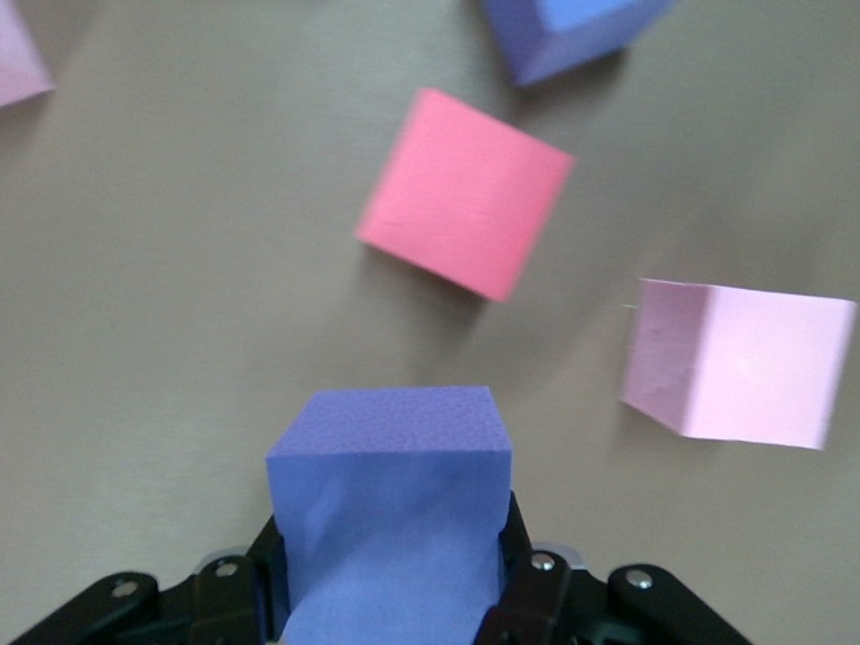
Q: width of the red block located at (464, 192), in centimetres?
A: Approx. 6.1 cm.
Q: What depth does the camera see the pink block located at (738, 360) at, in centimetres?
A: Approx. 20.8 cm.
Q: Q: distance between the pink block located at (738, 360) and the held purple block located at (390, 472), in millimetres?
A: Approx. 158 mm.
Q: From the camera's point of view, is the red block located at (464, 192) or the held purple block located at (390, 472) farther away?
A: The red block.
